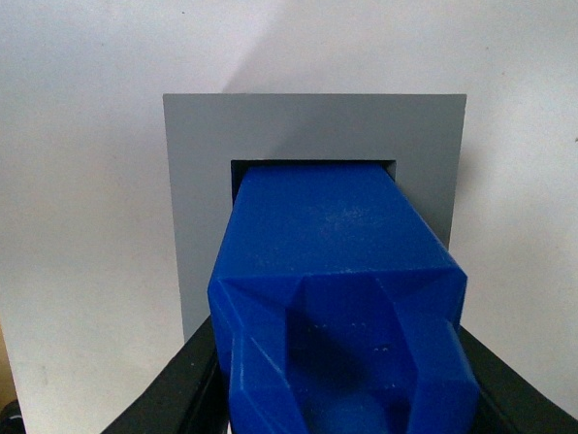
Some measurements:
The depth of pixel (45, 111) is 0.195 m.
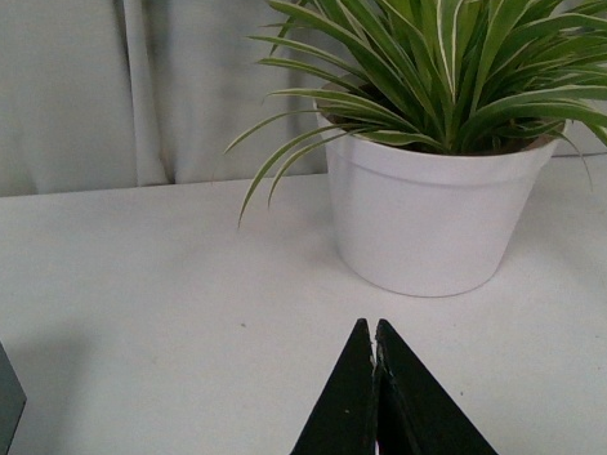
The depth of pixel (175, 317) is 0.386 m.
